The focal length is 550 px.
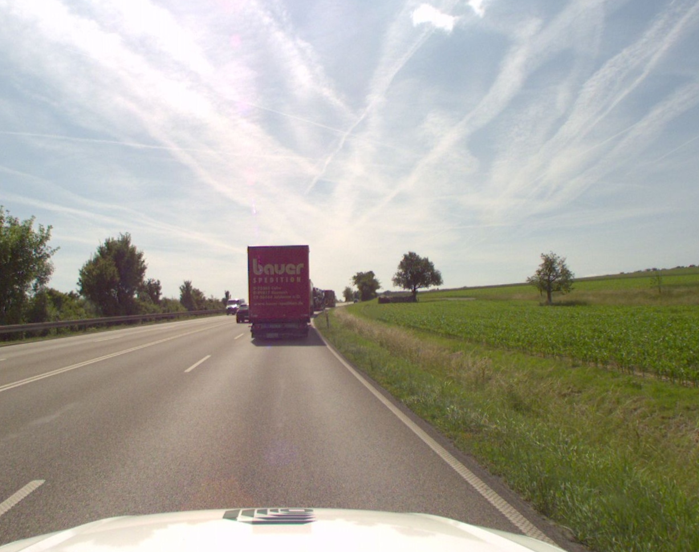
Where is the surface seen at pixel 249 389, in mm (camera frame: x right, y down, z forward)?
(-1853, 1999, 9684)

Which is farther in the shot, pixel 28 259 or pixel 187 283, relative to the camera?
pixel 187 283

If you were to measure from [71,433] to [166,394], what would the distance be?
9.25ft

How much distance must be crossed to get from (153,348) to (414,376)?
38.1 ft

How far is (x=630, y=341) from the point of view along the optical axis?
21602 mm

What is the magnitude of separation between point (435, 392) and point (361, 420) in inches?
71.4

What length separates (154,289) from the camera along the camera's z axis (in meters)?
58.6

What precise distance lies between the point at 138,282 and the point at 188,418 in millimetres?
45786

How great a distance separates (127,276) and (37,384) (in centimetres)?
3841

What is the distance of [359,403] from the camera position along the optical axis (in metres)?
8.39

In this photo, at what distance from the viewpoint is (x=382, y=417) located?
7.36 m

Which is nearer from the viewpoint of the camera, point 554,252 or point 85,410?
point 85,410

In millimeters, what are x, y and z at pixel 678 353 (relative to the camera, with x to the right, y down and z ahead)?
(9579, 2325, 18359)

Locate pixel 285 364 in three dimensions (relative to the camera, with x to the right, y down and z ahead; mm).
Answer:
(-1697, 2194, 13811)

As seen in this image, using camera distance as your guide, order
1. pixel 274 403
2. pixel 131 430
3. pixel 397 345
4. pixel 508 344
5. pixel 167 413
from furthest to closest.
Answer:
pixel 508 344 > pixel 397 345 > pixel 274 403 > pixel 167 413 > pixel 131 430

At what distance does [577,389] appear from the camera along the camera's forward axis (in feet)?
49.5

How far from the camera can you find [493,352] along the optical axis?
75.3 feet

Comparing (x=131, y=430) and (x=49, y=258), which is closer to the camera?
(x=131, y=430)

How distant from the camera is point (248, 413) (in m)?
7.57

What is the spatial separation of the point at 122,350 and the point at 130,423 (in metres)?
12.4

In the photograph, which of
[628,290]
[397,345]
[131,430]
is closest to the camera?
[131,430]

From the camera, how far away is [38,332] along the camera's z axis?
1161 inches

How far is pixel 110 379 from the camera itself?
10.8 meters
